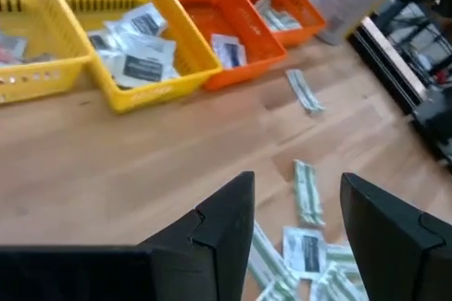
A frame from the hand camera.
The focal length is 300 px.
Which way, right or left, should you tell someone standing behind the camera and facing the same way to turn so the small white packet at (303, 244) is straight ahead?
right

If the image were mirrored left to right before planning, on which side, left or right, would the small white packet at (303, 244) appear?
left

